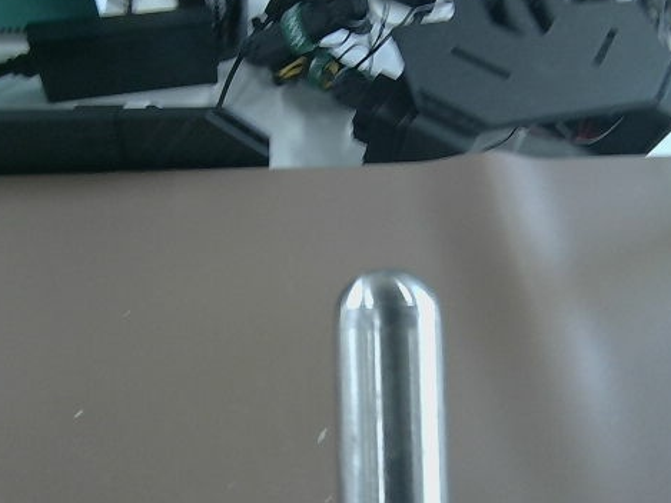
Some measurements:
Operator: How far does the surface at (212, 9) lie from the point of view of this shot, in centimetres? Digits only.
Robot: 62.9
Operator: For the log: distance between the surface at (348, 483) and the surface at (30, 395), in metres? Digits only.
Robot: 0.343
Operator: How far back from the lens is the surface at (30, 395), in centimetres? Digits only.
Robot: 40.1
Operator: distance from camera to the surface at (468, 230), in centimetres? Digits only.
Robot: 49.3
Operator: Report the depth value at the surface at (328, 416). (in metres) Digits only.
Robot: 0.411
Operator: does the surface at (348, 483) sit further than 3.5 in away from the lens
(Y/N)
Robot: Y
